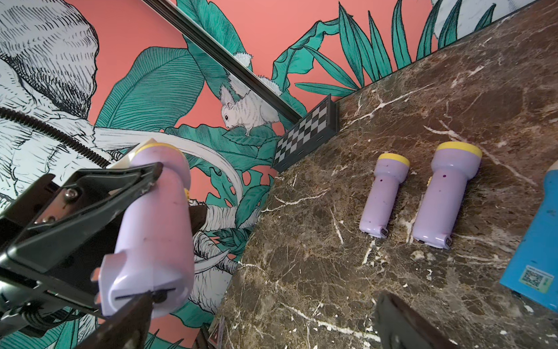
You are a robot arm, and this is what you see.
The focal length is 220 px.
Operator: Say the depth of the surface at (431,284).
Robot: 27.8 cm
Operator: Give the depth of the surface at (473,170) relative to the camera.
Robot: 28.4 cm
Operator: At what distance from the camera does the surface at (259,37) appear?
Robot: 64.0 cm
